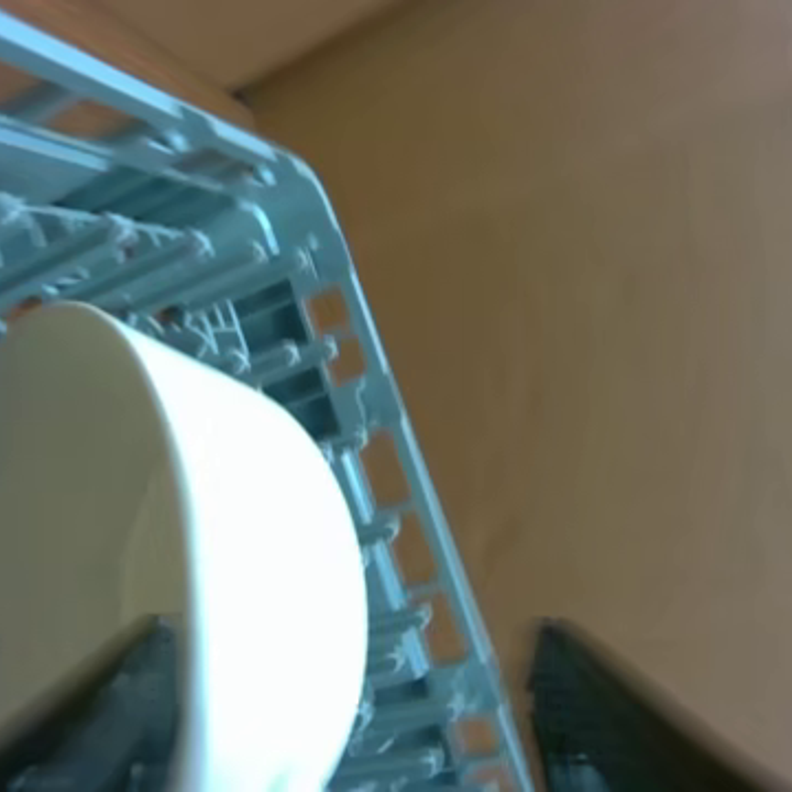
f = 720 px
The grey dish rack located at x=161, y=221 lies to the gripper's left.
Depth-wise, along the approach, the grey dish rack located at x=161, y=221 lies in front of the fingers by 333 millimeters.
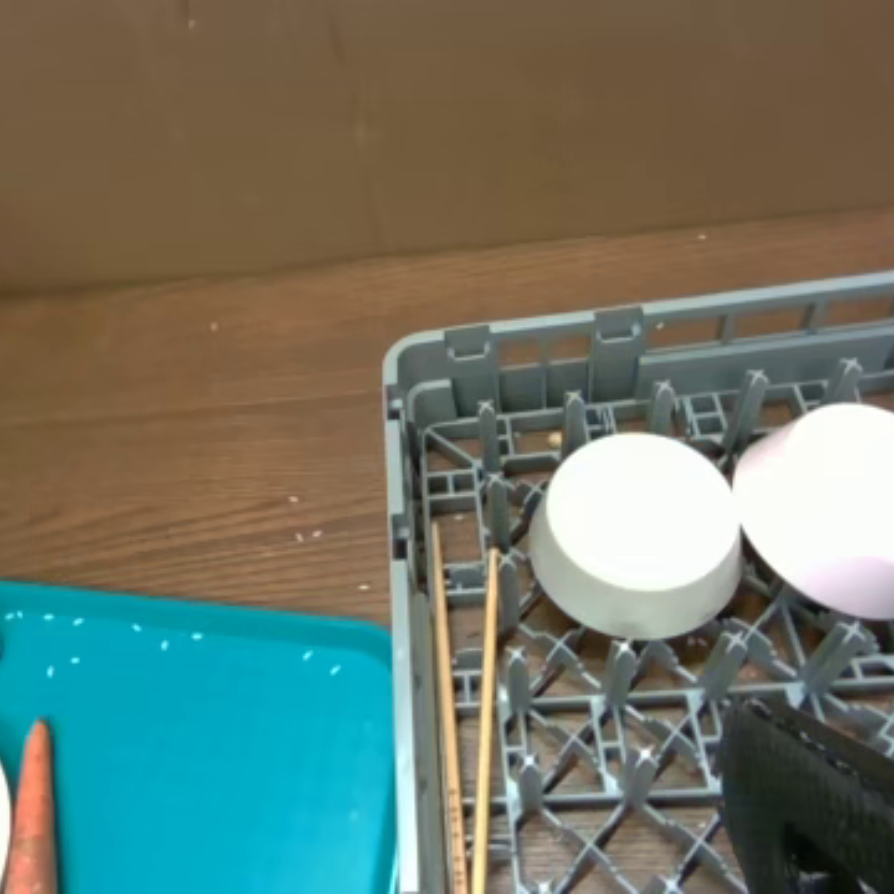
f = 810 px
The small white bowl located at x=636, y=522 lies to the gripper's right.
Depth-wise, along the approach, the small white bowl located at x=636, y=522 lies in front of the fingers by 301 millimeters.
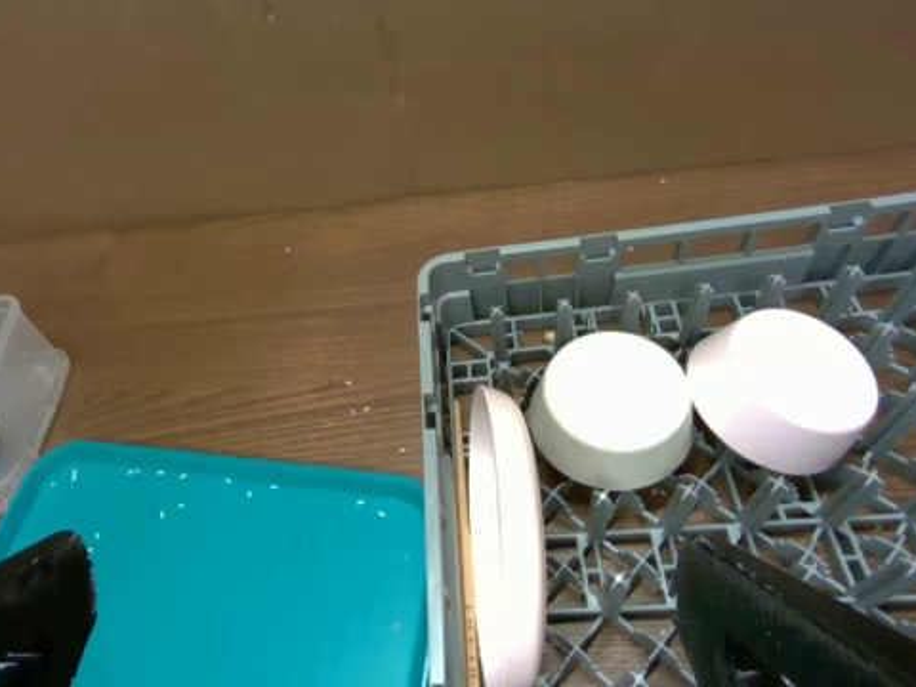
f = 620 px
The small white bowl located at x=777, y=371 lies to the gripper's right.
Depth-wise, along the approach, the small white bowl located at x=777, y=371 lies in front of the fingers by 293 millimeters.
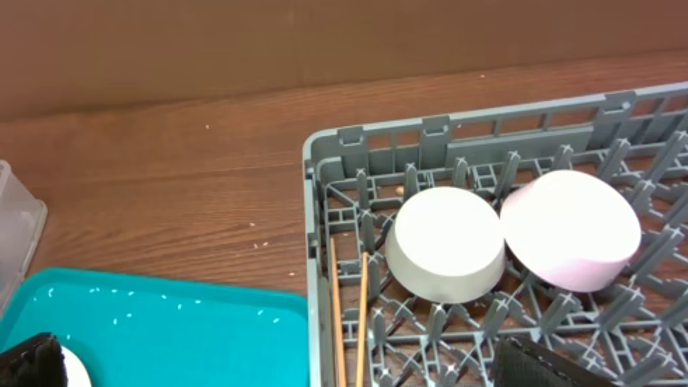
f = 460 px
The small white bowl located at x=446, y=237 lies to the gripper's right.
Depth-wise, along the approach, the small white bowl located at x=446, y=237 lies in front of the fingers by 301 millimeters.
